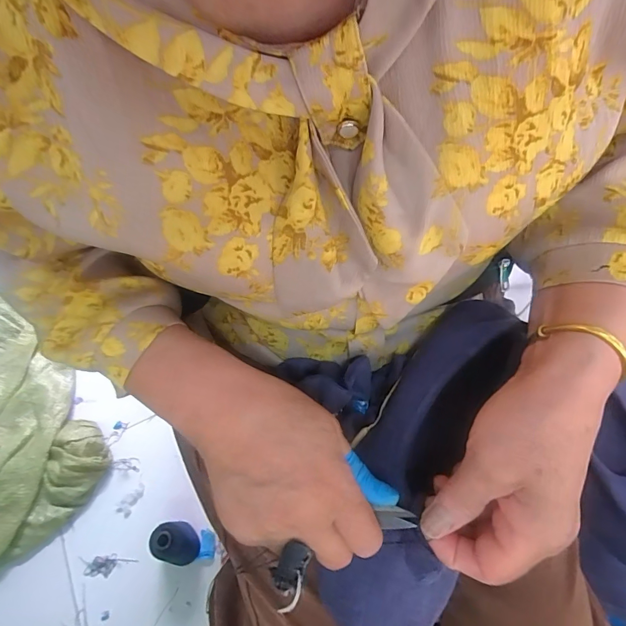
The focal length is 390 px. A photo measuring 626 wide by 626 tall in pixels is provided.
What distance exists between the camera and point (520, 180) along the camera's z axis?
0.668 ft

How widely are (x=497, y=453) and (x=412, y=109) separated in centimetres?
17.9

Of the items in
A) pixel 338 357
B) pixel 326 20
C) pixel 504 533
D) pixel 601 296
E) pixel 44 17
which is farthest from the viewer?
pixel 338 357

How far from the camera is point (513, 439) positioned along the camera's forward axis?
0.204 meters

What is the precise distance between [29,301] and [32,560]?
0.665 m

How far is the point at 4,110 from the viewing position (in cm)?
16.9

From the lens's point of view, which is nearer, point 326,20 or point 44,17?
point 44,17

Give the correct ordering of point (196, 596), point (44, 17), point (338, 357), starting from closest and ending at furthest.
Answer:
1. point (44, 17)
2. point (338, 357)
3. point (196, 596)

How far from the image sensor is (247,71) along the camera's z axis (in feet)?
0.528

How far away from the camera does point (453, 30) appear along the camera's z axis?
0.167 metres

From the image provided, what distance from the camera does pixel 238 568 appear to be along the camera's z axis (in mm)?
281

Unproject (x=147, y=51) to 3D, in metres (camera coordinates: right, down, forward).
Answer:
(-0.059, -0.093, 0.140)

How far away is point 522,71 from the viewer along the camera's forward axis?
17.2 cm

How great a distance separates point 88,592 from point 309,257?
763mm

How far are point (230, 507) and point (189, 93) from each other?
0.709ft

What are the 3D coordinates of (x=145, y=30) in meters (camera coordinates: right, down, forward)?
(-0.058, -0.099, 0.137)

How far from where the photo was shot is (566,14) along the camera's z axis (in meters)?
0.162

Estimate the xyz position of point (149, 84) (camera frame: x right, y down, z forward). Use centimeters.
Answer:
(-7.3, -10.1, 17.4)

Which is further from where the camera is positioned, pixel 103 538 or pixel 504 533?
pixel 103 538

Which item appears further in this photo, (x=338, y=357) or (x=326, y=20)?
(x=338, y=357)

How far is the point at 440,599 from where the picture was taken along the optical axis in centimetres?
25.6

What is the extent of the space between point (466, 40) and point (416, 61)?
21mm

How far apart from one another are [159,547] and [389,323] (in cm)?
56.6
